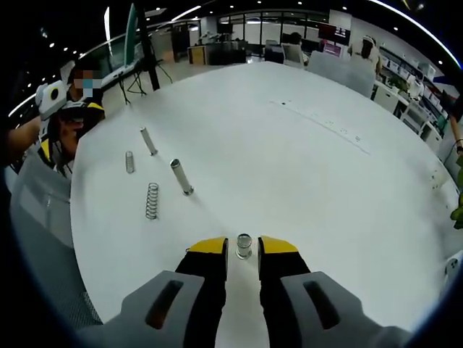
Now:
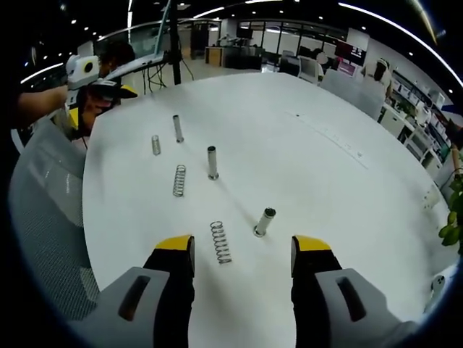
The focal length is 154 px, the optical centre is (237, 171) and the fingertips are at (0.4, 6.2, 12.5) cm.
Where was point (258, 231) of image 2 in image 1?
[240, 254]
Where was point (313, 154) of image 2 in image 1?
[305, 146]
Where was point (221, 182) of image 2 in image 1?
[197, 197]
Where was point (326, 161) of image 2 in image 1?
[320, 152]
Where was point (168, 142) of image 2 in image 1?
[142, 157]
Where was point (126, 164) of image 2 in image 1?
[104, 187]
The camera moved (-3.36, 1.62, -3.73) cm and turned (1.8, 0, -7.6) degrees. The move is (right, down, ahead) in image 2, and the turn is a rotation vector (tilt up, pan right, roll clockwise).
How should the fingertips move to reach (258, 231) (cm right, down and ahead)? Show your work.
Match in image 1: (240, 254)
Lens distortion: too large to triangulate
Depth by eye ≈ 17.8 cm
Right of the camera ≈ 2.6 cm
Down from the camera ≈ 7.4 cm
Offset = (right, down, depth) - fingertips = (2.6, 7.4, 17.8) - (0.4, 6.2, 12.5) = (2.2, 1.2, 5.3) cm
Would the fingertips close on that exact spot? no
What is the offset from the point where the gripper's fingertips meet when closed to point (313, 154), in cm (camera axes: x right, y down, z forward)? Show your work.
Match in image 1: (305, 146)
Lens distortion: small
Without the rotation = (305, 146) rotated by (-1.8, 0, 7.6) degrees = (307, 160)
Shift in x = 307 - 313 = -6 px, too small to triangulate
Depth by eye ≈ 29.9 cm
Right of the camera ≈ 16.3 cm
Down from the camera ≈ -3.6 cm
Offset = (right, down, depth) - fingertips = (16.3, -3.6, 29.9) - (0.4, 6.2, 12.5) = (15.9, -9.8, 17.4) cm
Would the fingertips close on that exact spot? no
